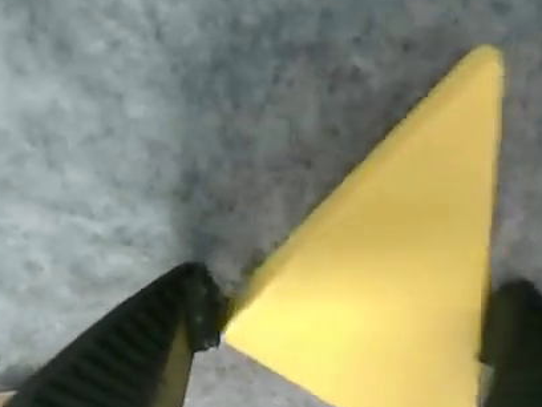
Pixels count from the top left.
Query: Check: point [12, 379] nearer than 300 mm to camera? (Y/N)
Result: Y
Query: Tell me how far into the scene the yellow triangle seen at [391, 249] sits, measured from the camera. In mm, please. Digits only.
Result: 103
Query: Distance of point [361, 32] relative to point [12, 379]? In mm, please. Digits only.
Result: 103
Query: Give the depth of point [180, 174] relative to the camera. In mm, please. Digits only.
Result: 104
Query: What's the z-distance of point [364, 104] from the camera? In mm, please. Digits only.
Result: 97
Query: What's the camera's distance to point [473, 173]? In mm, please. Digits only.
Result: 95
